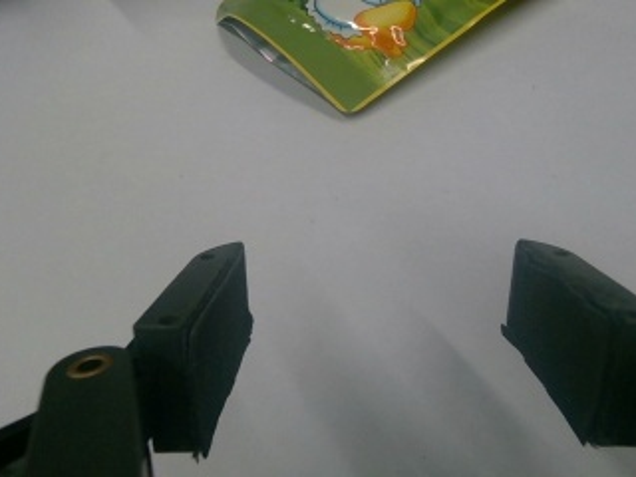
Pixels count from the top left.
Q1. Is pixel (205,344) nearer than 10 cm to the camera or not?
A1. Yes

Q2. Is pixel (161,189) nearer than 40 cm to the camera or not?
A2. Yes

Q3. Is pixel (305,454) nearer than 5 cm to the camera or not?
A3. No

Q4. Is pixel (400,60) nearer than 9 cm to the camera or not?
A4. No

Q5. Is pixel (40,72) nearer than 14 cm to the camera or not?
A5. No

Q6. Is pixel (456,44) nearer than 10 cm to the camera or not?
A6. No

